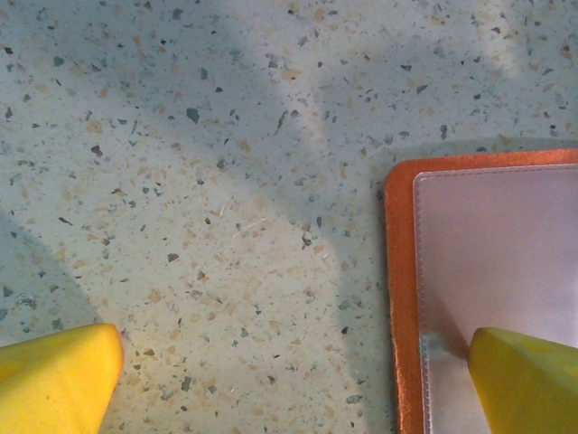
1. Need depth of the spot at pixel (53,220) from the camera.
9.4 cm
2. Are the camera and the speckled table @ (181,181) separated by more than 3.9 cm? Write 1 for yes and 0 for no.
1
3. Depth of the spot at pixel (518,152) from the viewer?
10.5 cm
